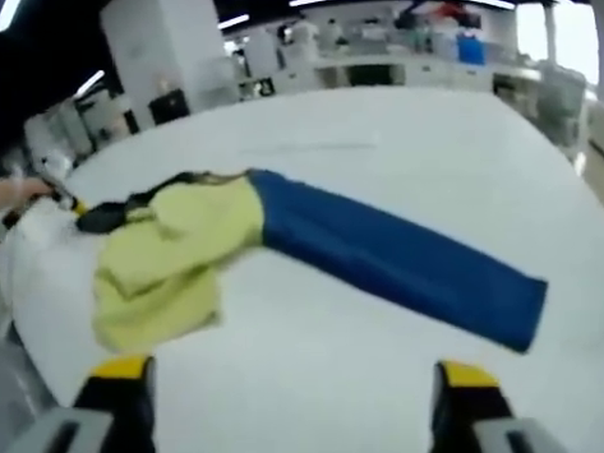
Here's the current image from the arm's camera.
Based on this photo, what's the distance between the blue sleeve near (404,271) and the point at (153,243)?
32.7 cm

Which of the blue sleeve near (404,271) and the point at (290,338) is the camera farther from?
the blue sleeve near (404,271)

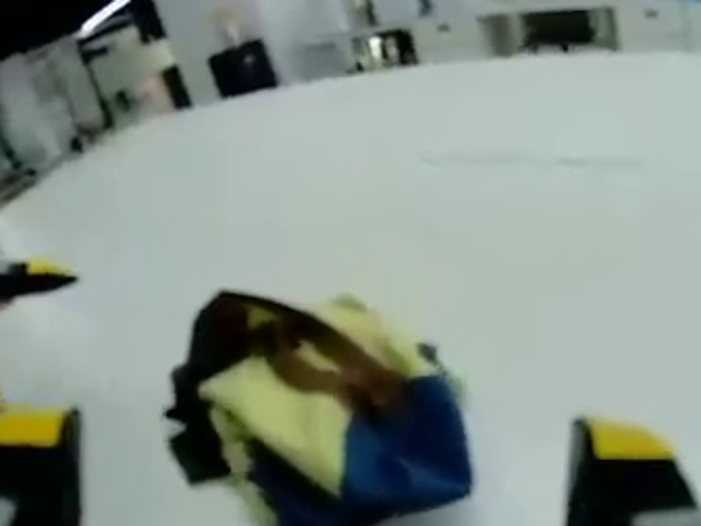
Based on this photo, what's the distance between the point at (323,186) and the point at (412,163)?
12.6 cm

Which of the point at (209,11) and the point at (281,500) is the camera farther from?
the point at (209,11)

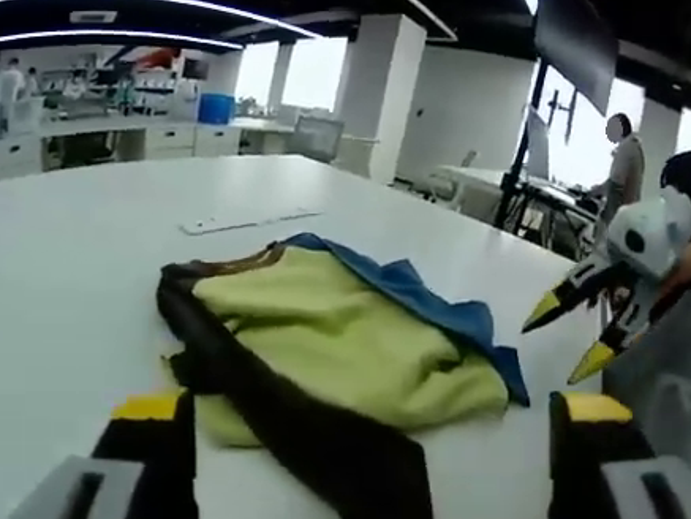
Based on this photo, what's the distance between the point at (625,418) and the garment near (339,359)?
23.7 cm

Which of the point at (312,157) and the garment near (339,359) is the camera farther from?
the point at (312,157)

